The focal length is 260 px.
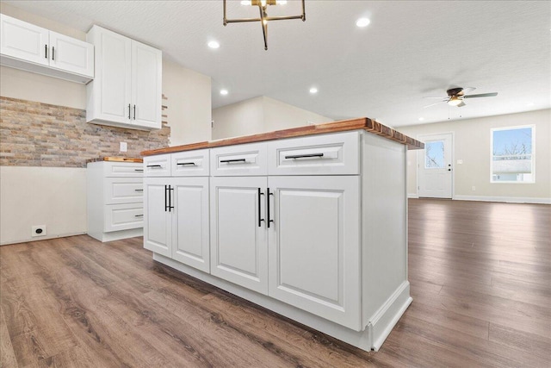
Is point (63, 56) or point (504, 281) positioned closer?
point (504, 281)

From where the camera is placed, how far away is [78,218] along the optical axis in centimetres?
337

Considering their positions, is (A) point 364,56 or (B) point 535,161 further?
(B) point 535,161

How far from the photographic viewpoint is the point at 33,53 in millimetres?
2756

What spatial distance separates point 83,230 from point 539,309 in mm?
4389

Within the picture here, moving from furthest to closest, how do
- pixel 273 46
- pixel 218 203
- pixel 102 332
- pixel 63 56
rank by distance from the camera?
pixel 273 46 > pixel 63 56 > pixel 218 203 > pixel 102 332

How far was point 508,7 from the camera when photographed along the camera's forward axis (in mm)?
2883

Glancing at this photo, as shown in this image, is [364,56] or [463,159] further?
[463,159]

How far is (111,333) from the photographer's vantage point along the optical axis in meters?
1.18

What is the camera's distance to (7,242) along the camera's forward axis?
2854 millimetres

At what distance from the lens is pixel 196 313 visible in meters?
1.37

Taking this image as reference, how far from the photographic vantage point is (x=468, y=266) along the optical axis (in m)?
2.04

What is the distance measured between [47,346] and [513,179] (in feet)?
32.9

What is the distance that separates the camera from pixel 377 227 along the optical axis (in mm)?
1156

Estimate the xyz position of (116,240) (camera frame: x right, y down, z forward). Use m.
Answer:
(-1.89, 0.67, 3.11)

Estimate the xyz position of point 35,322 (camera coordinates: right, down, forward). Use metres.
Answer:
(-1.17, 0.68, 1.28)

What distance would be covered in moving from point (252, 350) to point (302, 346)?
21 cm

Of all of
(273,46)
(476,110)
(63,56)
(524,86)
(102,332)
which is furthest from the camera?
(476,110)

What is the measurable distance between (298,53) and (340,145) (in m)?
3.50

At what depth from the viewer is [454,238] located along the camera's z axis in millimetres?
2990

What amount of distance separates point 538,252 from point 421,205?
14.2ft

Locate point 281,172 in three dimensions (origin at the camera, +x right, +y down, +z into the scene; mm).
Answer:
(27, -54, 1260)

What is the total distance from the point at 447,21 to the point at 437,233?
8.50ft
